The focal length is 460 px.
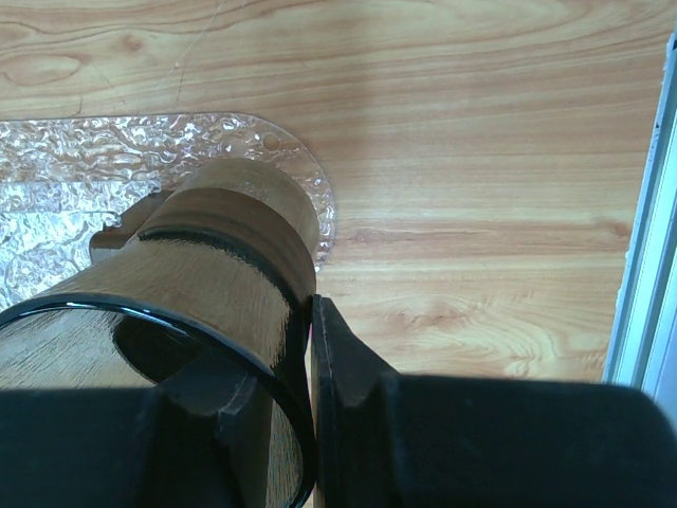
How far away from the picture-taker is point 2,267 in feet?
0.635

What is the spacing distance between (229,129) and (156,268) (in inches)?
6.22

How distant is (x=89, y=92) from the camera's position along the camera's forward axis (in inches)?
9.08

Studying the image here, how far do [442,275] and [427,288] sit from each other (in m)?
0.011

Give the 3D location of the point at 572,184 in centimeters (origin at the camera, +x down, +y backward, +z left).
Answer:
(-3.7, -25.4, -12.4)

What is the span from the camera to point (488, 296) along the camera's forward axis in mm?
279

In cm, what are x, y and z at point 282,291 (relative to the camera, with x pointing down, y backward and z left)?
(1.0, -11.9, 1.5)

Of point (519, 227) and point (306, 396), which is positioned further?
point (519, 227)

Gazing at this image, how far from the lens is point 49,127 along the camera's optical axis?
0.773 feet

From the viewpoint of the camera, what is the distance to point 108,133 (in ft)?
0.782

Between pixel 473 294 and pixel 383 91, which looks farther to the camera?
pixel 473 294

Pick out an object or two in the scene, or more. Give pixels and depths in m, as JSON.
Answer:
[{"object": "pale edge strip", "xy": [661, 212], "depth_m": 0.272}]

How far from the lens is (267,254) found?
124 millimetres

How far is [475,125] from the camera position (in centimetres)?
24.2

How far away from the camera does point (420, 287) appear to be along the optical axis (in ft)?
0.905

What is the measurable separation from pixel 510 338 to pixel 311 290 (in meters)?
0.190

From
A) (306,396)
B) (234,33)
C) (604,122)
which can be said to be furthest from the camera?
(604,122)

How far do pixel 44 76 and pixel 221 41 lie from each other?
9.9 cm
